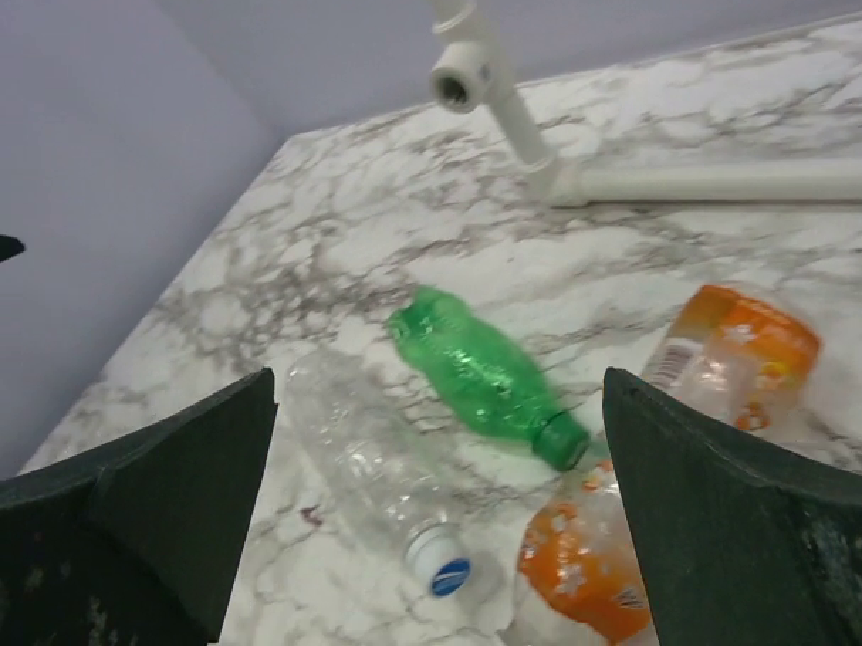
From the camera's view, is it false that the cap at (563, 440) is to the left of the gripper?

yes

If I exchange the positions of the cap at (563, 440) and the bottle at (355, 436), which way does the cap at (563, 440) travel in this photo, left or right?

left

